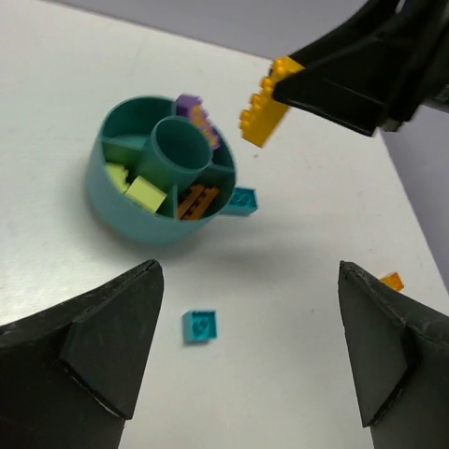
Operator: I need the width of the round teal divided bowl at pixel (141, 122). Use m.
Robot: 0.146 metres
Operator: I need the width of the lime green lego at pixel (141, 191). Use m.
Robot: 0.022 metres
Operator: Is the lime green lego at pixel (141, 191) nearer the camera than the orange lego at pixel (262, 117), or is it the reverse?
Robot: The orange lego
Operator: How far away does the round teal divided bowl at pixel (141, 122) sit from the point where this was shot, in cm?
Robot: 42.3 centimetres
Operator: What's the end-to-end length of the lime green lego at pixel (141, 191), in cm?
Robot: 3.2 centimetres
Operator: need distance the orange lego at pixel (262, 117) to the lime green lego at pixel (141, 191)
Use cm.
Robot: 13.5 centimetres
